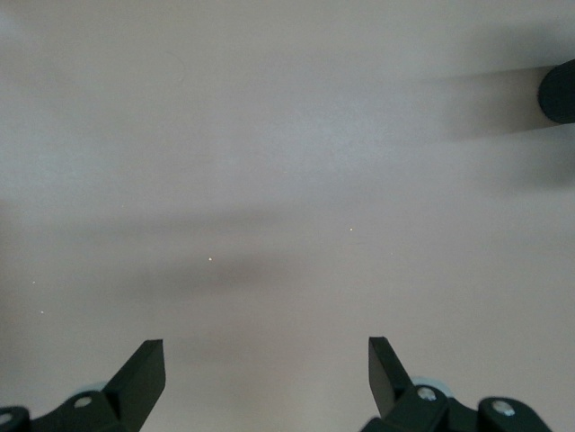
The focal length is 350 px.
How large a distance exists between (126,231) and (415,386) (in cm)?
57.6

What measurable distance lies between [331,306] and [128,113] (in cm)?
46.9

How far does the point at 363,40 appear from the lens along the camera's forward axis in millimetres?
548

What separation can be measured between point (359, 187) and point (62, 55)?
20.68 inches

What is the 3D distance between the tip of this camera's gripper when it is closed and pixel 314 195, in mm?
432

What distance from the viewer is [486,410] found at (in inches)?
3.79

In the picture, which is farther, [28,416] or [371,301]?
[371,301]

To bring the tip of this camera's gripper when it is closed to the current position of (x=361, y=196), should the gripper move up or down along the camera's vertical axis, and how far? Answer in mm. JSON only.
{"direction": "up", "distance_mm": 94}

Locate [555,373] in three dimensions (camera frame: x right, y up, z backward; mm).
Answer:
(482, -282, -625)

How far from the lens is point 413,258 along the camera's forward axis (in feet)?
1.956

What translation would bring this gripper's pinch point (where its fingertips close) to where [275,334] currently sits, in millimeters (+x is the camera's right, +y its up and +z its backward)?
(-15, -147, -452)

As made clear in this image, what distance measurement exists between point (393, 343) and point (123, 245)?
502 millimetres

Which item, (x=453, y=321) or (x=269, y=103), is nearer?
(x=269, y=103)

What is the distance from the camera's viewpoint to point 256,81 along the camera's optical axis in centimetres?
55.7

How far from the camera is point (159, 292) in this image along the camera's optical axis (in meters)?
0.605

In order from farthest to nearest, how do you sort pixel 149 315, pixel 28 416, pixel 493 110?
pixel 149 315 → pixel 493 110 → pixel 28 416

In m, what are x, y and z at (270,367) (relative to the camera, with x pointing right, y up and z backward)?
(-0.034, -0.270, -0.624)

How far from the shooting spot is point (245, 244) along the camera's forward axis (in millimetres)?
593

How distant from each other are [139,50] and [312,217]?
386mm

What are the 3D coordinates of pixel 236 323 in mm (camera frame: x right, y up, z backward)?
(-94, -187, -613)

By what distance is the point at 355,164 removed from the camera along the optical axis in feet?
1.886

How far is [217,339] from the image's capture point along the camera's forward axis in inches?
24.30

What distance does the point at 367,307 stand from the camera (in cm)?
60.8

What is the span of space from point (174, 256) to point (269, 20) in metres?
0.414

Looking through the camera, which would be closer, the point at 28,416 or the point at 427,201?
the point at 28,416

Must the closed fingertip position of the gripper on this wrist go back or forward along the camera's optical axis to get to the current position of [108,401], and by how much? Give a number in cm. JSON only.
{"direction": "back", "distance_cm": 5.7}

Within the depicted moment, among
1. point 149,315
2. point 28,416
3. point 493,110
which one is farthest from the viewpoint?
point 149,315
